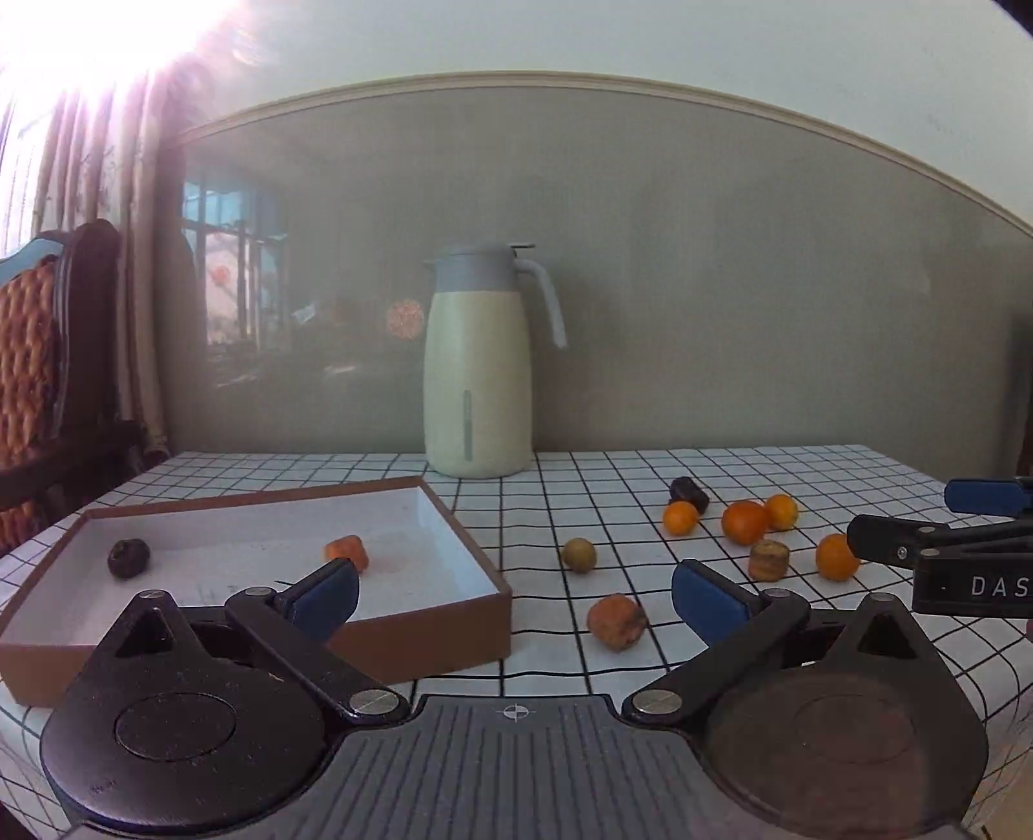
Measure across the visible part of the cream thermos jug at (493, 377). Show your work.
Actual size ≈ 26.7 cm
Opposite edges: (491, 477), (498, 244)
Size in pixels = √((498 − 491)² + (477 − 244)²) = 233 px
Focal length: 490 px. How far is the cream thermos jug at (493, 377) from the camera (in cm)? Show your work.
Depth = focal length × actual size ÷ size in pixels = 490 × 26.7 ÷ 233 = 56.2 cm
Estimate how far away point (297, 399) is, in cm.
67.4
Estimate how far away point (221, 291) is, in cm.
63.0
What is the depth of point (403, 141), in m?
0.586
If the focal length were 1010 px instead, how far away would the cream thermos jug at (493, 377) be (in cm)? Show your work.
Depth = focal length × actual size ÷ size in pixels = 1010 × 26.7 ÷ 233 = 115.7 cm
